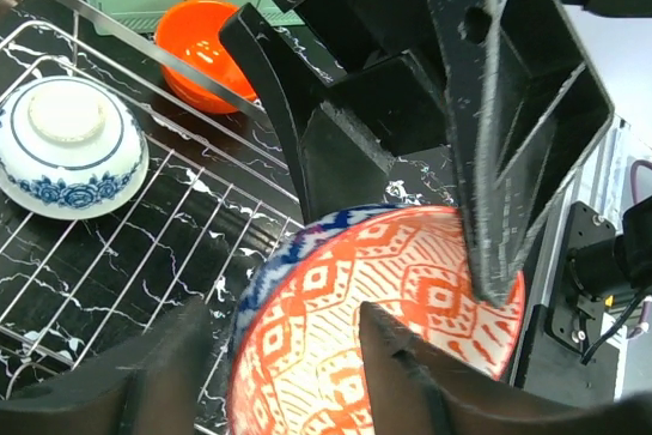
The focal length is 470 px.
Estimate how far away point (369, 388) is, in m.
0.131
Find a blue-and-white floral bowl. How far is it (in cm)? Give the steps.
Position in the image: (67, 153)
Edge pixels: (68, 77), (68, 218)
Apparent span = 218 - 77 = 141 px
Actual span ~ 10.4 cm
Depth = focal length * actual span / apparent span = 470 * 10.4 / 141 = 34.7 cm
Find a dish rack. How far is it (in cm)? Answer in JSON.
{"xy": [65, 289], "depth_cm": 36.8}
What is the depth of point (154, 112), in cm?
44.2
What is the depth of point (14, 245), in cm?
36.5
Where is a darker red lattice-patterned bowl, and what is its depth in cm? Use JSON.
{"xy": [298, 402], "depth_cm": 16.9}
